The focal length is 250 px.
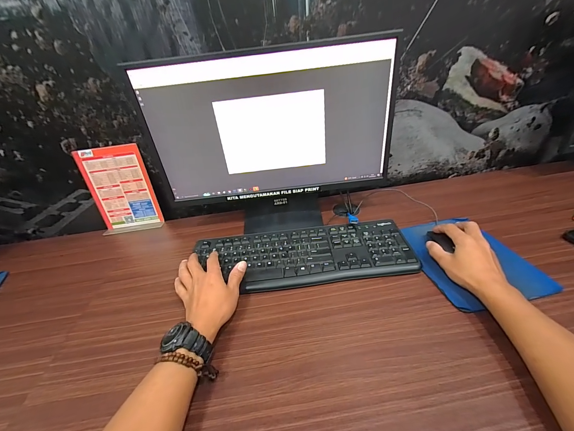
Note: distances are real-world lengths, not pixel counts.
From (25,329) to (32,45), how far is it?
0.53 metres

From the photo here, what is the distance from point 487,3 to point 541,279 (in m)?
0.57

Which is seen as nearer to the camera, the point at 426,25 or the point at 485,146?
the point at 426,25

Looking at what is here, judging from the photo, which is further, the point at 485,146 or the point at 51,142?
the point at 485,146

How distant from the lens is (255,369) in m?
0.34

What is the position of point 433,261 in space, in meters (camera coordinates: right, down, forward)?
(0.263, 0.083, 0.452)

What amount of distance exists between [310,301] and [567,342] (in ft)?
0.99

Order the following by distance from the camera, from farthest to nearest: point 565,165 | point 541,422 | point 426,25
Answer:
1. point 565,165
2. point 426,25
3. point 541,422

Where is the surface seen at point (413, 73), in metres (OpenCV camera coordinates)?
(0.299, -0.335, 0.596)

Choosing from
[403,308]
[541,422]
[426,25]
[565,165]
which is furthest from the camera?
[565,165]

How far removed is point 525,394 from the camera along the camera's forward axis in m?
0.29

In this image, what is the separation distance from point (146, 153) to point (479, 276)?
718 mm

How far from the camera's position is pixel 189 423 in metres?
0.30

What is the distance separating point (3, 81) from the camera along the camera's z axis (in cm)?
51.6

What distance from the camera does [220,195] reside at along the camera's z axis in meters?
0.58

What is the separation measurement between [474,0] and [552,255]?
540 millimetres

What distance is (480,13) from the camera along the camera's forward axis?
21.63 inches

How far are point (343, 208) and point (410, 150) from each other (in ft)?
0.87

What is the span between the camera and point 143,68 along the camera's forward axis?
45.7 centimetres

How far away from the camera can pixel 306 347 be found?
1.167ft

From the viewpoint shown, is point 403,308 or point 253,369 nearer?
point 253,369

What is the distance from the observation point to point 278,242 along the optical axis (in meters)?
0.53

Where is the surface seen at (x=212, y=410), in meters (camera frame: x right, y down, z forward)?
(-0.091, 0.237, 0.306)
